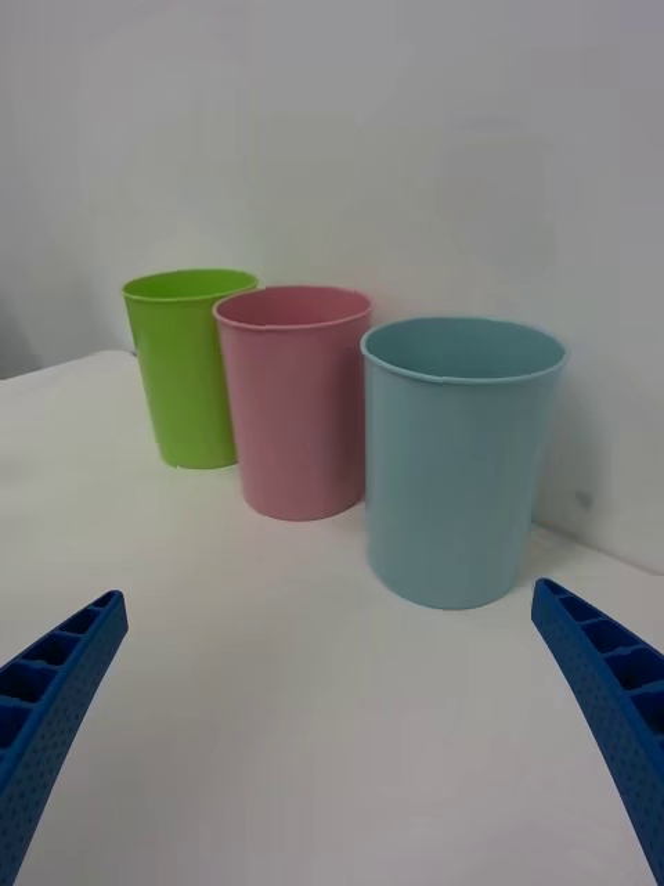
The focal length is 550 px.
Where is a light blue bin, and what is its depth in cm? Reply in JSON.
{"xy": [458, 469], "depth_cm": 41.2}
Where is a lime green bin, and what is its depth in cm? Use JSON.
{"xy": [188, 367], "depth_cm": 63.0}
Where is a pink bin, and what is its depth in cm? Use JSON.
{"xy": [299, 407], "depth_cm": 53.6}
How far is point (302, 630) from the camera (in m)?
0.465
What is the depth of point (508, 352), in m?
0.494
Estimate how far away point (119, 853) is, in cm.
31.8
